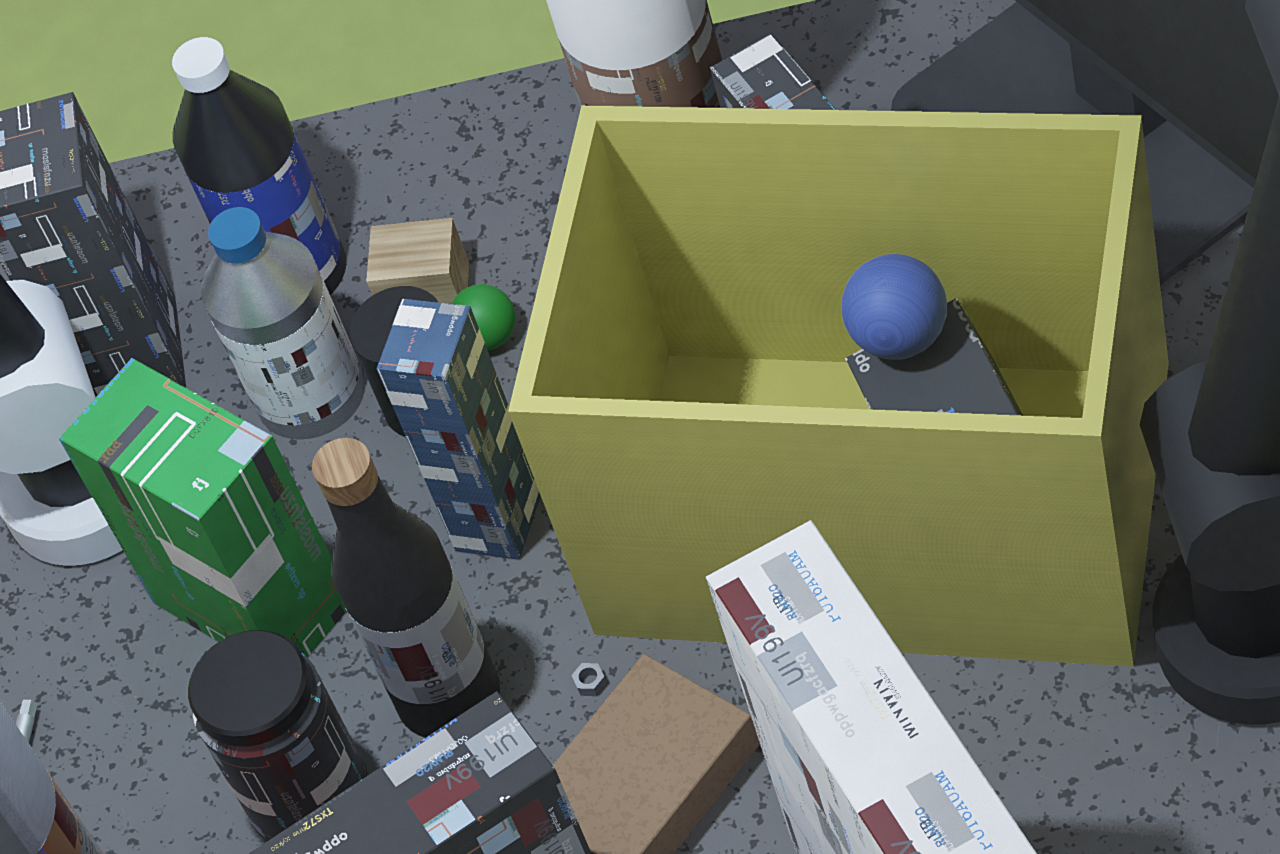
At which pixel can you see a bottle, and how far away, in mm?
[249,155], 1975 mm

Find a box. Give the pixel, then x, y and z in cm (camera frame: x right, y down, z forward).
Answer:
(83, 241), at (-31.6, -10.5, 195.0)

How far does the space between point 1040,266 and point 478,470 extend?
0.327 meters

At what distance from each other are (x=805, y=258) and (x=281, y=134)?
31.9 centimetres

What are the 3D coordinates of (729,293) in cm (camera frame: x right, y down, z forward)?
(5.1, -7.6, 194.9)

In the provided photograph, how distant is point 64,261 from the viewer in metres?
1.961

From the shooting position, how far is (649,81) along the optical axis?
195.2 centimetres

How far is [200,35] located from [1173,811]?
1872 millimetres

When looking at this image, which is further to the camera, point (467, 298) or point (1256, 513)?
point (467, 298)

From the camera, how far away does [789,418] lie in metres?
1.703

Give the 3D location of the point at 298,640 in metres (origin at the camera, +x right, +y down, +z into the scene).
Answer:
(-0.192, 0.120, 1.927)

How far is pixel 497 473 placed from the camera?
1902 mm

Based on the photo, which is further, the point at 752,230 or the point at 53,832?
the point at 752,230

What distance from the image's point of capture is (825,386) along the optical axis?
77.91 inches

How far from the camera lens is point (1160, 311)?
6.218 ft

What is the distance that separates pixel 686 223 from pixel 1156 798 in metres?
0.407

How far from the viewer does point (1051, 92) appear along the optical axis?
2062 millimetres

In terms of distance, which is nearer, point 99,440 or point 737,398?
point 99,440

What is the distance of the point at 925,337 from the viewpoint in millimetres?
1827
